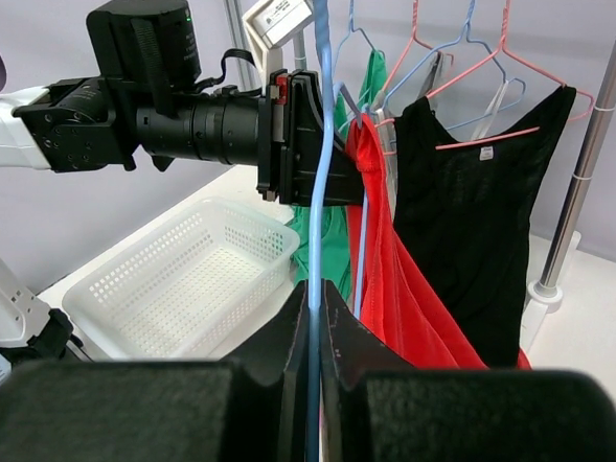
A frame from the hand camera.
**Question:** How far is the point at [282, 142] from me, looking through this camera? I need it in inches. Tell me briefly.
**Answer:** It's about 12.3 inches away.

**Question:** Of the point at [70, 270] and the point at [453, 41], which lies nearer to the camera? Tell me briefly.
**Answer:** Going with the point at [453, 41].

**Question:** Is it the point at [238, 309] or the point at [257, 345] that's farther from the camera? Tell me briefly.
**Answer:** The point at [238, 309] is further.

